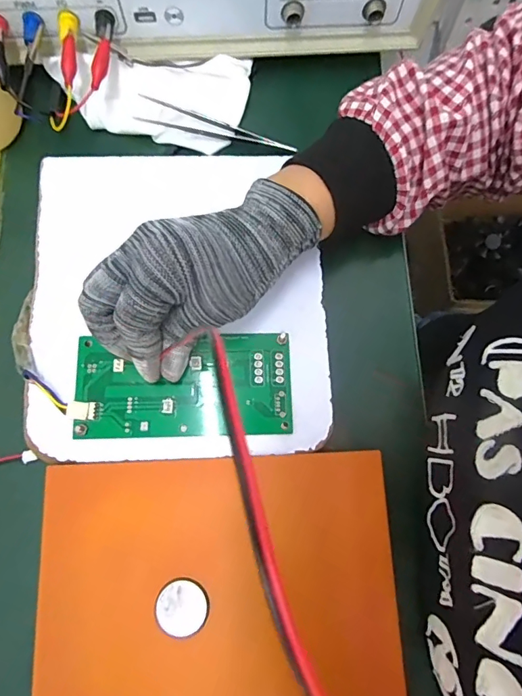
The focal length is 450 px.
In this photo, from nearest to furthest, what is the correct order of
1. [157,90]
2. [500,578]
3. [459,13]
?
1. [500,578]
2. [157,90]
3. [459,13]

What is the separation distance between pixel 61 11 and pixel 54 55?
0.03 m

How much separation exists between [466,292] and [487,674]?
2.890 feet

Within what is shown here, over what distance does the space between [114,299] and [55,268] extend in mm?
88

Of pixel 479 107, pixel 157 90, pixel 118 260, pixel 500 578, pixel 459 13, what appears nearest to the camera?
pixel 500 578

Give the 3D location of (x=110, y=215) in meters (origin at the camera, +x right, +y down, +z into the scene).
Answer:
(-0.107, -0.094, 0.319)

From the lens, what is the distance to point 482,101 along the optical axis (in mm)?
278

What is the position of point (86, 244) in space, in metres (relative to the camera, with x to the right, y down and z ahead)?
(-0.122, -0.072, 0.312)

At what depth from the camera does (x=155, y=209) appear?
32.3 centimetres

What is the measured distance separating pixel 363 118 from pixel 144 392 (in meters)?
0.22

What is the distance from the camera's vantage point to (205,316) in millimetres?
251

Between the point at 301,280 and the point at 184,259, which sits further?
the point at 301,280

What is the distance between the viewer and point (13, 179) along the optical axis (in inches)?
13.09

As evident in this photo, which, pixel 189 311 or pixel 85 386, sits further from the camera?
pixel 85 386

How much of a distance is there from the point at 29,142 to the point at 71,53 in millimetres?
71

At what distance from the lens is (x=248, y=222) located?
251 millimetres

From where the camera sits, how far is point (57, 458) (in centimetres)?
27.2

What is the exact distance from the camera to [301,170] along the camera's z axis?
26.9 centimetres

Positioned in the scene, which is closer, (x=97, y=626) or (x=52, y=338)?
(x=97, y=626)

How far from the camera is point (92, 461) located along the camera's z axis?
0.891 feet

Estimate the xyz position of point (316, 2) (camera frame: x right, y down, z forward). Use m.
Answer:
(0.039, -0.244, 0.315)

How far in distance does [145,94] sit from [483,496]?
34.3cm

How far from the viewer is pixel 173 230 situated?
230mm
